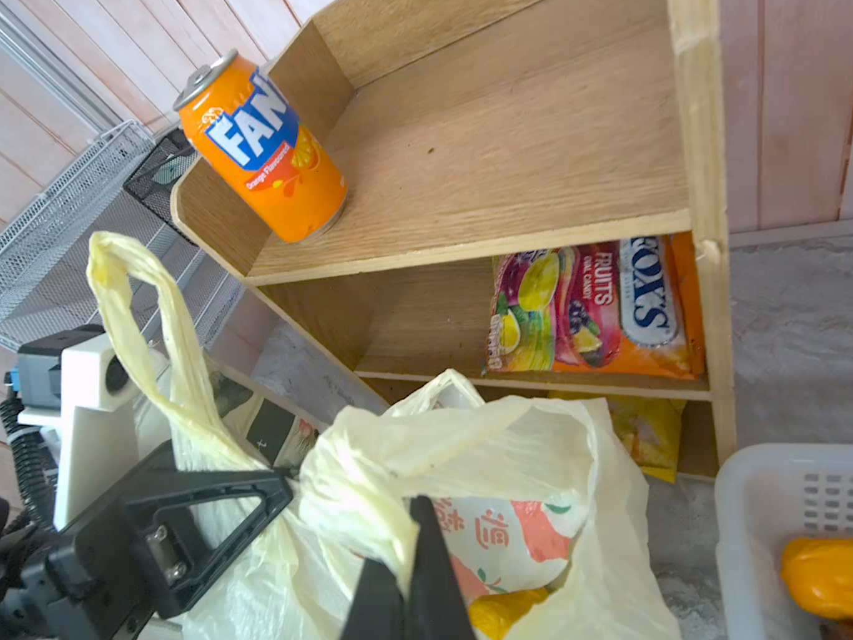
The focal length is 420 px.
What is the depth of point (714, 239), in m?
0.17
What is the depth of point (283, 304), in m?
0.37
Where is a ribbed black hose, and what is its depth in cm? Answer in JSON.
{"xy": [27, 444], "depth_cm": 21.5}
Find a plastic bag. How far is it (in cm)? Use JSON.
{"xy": [273, 611], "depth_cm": 21.9}
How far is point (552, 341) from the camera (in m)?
0.30
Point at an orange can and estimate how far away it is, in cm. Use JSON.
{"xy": [243, 127], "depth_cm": 25.1}
